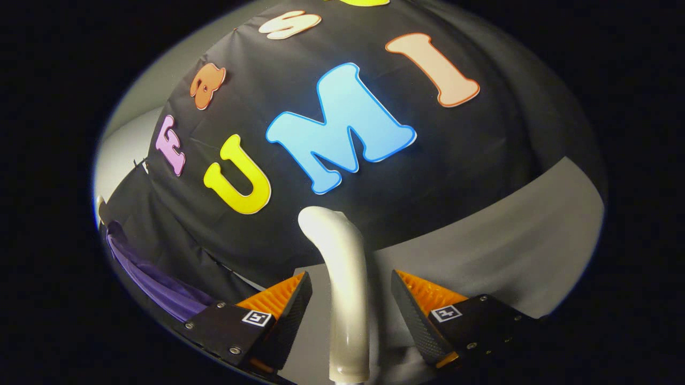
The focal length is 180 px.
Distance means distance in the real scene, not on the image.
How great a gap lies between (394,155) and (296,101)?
318 millimetres

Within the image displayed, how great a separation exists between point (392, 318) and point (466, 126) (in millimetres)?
512

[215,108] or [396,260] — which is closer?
[396,260]

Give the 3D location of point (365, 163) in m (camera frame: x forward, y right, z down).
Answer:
(0.467, 0.046, -0.111)

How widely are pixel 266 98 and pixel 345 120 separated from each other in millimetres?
257

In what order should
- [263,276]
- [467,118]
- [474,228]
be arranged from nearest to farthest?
[474,228] → [467,118] → [263,276]

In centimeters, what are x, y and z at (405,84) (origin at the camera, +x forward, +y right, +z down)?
(32.8, 14.3, -32.6)

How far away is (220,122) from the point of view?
439mm

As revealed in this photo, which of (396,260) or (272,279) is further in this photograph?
(272,279)

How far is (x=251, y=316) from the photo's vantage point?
0.06 m

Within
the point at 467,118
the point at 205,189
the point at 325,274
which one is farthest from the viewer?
the point at 205,189

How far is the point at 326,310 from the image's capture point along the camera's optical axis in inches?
7.94

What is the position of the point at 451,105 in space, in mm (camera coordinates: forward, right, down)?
(333, 269, -279)

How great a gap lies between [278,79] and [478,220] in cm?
58.4

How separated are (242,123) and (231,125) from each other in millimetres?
55

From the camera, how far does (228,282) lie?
1.799 ft

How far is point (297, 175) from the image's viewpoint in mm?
516

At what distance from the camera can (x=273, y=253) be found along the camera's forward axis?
28.84 inches

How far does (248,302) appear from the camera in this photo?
83 mm

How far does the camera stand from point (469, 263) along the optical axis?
14.3 centimetres

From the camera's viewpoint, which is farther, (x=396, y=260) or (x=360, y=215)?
(x=360, y=215)

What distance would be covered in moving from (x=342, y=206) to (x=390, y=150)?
0.25 m

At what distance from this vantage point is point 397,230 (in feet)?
1.87
